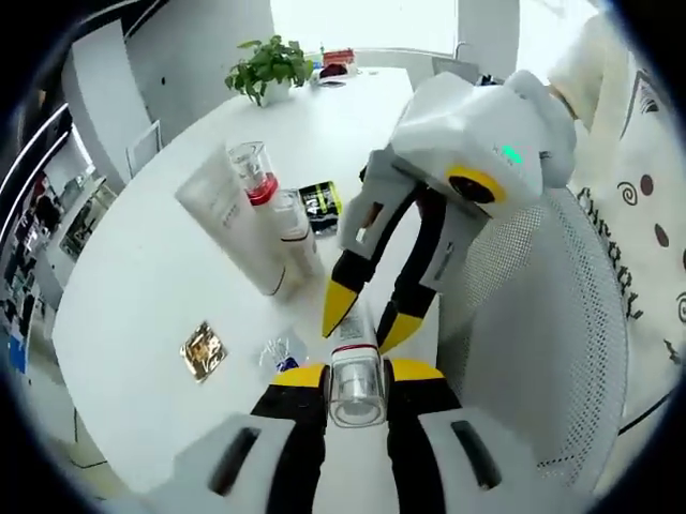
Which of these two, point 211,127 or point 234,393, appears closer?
point 234,393

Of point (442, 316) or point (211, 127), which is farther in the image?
point (211, 127)

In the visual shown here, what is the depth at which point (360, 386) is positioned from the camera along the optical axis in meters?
0.096

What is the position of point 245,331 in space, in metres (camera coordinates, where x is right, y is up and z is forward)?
(-0.124, -0.091, 0.244)

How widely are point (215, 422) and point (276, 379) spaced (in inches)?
8.27

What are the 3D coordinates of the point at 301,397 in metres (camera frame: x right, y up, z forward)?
(-0.017, -0.052, 0.071)

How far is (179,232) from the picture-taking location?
1.169 feet

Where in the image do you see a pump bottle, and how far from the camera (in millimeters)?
[273,203], 190 millimeters

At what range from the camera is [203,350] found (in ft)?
0.745

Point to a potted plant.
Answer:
(268,66)

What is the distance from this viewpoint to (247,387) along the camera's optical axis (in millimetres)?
204

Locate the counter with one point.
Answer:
(161,289)

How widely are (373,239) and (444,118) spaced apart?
0.083 metres

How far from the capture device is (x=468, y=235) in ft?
0.433

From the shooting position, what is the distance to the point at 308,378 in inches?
3.39

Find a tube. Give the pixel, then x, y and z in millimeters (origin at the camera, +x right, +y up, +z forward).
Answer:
(227, 220), at (-90, 27, 151)

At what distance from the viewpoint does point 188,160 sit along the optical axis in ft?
1.849

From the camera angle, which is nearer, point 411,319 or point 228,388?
point 411,319

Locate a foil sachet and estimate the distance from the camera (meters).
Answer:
(202, 350), 0.227 meters

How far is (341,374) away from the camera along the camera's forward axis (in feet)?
0.342

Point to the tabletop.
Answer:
(139, 278)

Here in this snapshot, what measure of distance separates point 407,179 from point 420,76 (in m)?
2.241

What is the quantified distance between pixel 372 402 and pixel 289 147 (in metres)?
0.544
